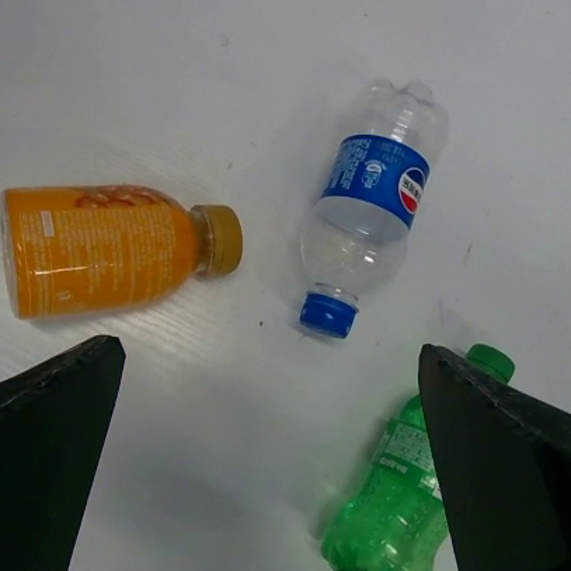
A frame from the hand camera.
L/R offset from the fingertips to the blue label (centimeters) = right 5.4
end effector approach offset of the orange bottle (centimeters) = 9.3
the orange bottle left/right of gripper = left
